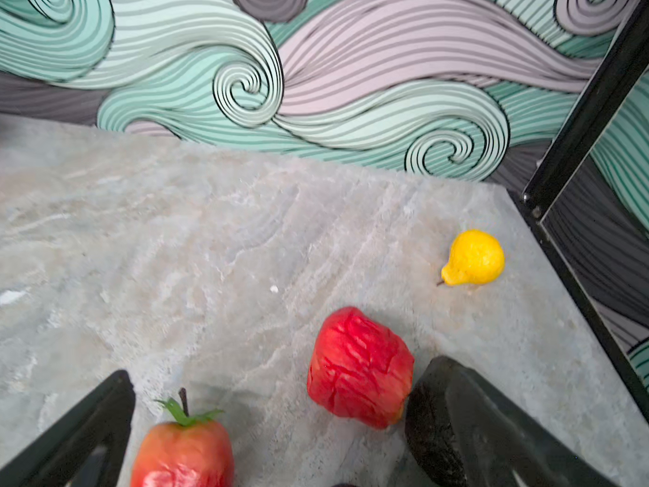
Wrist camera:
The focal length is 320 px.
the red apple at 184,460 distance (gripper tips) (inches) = 5.1
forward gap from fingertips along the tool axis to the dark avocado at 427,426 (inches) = 2.4
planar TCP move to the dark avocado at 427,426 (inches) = 3.5 to the right / 4.9 down
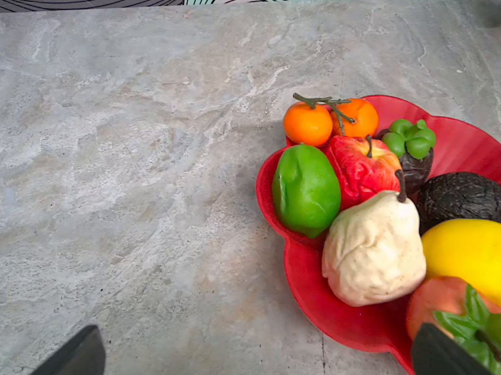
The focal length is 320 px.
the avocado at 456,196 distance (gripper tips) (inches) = 9.3
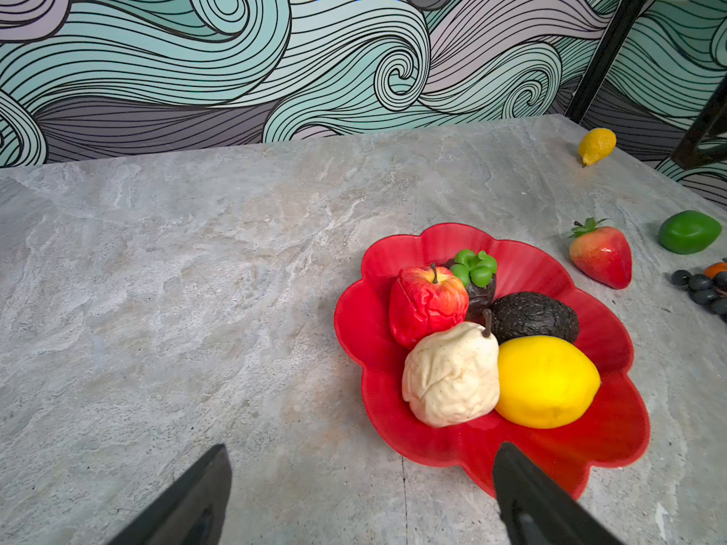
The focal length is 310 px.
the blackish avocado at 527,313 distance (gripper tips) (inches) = 9.2
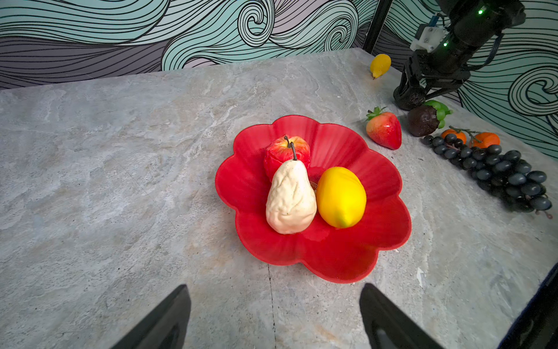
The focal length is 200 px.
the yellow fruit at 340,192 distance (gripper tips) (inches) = 6.6
